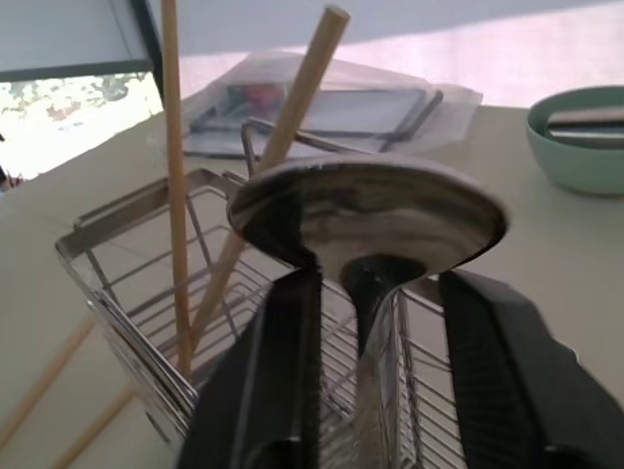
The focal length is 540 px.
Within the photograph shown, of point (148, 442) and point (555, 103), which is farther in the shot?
point (555, 103)

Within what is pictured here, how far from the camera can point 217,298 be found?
243mm

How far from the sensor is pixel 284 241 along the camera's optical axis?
0.095 meters

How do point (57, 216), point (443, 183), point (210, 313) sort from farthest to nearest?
point (57, 216), point (210, 313), point (443, 183)

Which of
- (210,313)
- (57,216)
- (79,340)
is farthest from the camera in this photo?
(57,216)

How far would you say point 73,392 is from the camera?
359mm

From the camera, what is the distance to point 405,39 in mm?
801

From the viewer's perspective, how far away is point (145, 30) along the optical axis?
3.483 feet

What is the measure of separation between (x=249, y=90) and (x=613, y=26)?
463 mm

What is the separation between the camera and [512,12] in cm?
70.7

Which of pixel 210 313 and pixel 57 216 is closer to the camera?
pixel 210 313

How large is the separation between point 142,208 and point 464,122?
446mm

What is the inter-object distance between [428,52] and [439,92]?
131mm

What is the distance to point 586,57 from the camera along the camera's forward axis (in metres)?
0.691

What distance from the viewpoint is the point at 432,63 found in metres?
0.800

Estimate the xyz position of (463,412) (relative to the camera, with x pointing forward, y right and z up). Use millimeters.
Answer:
(83, 24, -28)

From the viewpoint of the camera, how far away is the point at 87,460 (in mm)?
311

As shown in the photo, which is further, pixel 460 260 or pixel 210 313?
pixel 210 313

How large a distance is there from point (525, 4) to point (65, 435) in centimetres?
70.5

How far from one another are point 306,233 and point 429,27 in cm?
76.1

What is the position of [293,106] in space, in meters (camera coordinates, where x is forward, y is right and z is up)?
(0.177, -0.006, 0.042)

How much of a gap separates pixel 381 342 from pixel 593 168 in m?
0.384

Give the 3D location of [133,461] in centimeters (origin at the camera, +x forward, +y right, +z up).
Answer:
(30.6, -10.5, -13.3)
